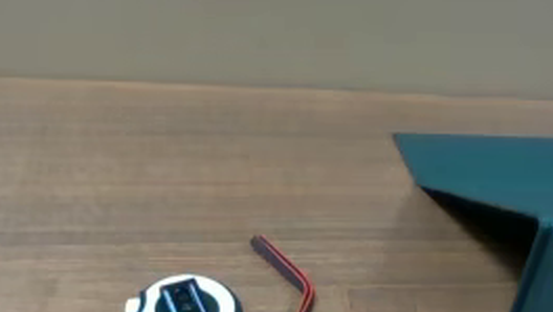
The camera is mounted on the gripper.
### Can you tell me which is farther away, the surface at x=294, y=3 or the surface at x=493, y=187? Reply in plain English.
Of the surface at x=294, y=3 and the surface at x=493, y=187, the more distant from the viewpoint is the surface at x=294, y=3.

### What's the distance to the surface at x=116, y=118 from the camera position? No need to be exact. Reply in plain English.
The surface at x=116, y=118 sits 55 centimeters from the camera.

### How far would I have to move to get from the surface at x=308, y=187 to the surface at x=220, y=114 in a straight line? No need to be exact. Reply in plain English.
Going straight from the surface at x=308, y=187 to the surface at x=220, y=114 covers 13 centimeters.

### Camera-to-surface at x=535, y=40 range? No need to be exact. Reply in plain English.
The range from the camera to the surface at x=535, y=40 is 63 centimeters.

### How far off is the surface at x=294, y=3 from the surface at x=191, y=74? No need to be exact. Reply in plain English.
The distance of the surface at x=191, y=74 from the surface at x=294, y=3 is about 11 centimeters.

